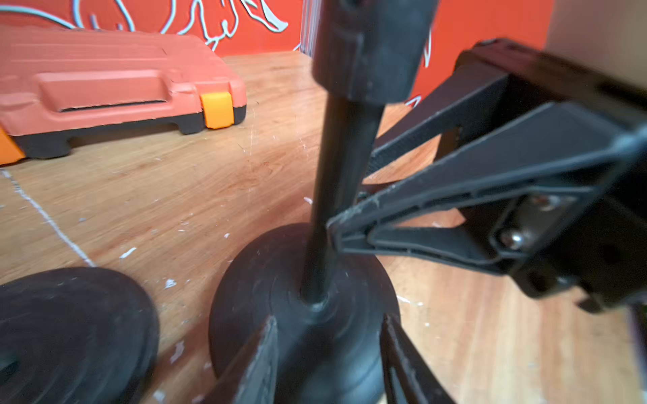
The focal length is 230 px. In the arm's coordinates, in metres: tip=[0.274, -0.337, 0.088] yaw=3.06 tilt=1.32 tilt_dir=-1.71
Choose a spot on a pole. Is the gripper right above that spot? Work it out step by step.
Pole: pixel (340, 168)
Spot straight below the gripper: (316, 349)
Offset right in the picture ≈ -0.007 m (measured parallel to the ground, though from here the point appears right of the landing spot)
Offset up in the picture ≈ 0.020 m
Picture right, in the arm's axes = (cos(yaw), sin(yaw)) = (cos(3.06), sin(3.06)) = (-0.997, 0.082)
Picture up, in the arm's axes = (-sin(yaw), cos(yaw)) = (-0.082, -0.997)
Move = offset right * picture right + offset up * picture up = -0.007 * (-0.997, 0.082) + 0.020 * (-0.082, -0.997) = (0.005, -0.021) m
Target = tip + move = (0.274, -0.337) + (0.005, -0.021) = (0.279, -0.358) m
Length of the move = sqrt(0.005^2 + (-0.021)^2) = 0.022 m
Lined up (within 0.02 m)? 0.022 >= 0.02, so no
